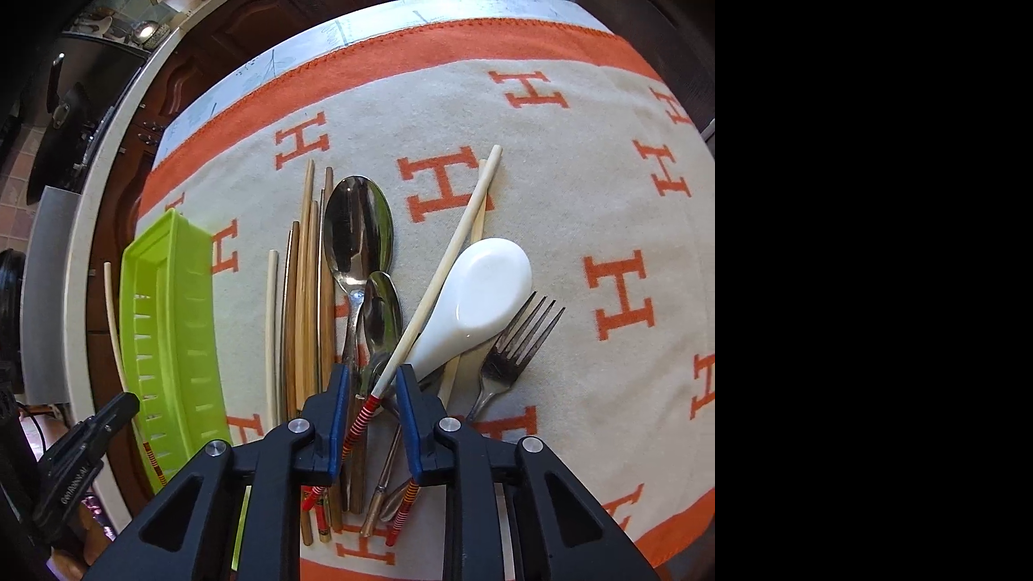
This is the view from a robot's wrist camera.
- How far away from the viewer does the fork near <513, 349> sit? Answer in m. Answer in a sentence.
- From the viewpoint of this photo, the fork near <513, 349> is 0.120 metres away.
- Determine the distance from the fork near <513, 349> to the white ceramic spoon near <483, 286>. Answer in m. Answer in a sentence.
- The actual distance between the fork near <513, 349> and the white ceramic spoon near <483, 286> is close to 0.036 metres.
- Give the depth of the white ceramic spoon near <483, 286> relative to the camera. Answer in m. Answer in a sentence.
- The distance between the lens and the white ceramic spoon near <483, 286> is 0.114 metres.
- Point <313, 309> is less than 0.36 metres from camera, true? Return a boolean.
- true
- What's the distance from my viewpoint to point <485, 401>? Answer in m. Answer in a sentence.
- The camera sees point <485, 401> at a depth of 0.123 metres.
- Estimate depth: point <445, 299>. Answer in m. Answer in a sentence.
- From the viewpoint of this photo, point <445, 299> is 0.120 metres away.
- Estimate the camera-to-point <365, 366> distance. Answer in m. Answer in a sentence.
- Point <365, 366> is at a depth of 0.139 metres.
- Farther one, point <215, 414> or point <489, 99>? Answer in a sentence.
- For point <215, 414> versus point <489, 99>, the deeper object is point <215, 414>.
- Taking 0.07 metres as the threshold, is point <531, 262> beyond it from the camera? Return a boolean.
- true
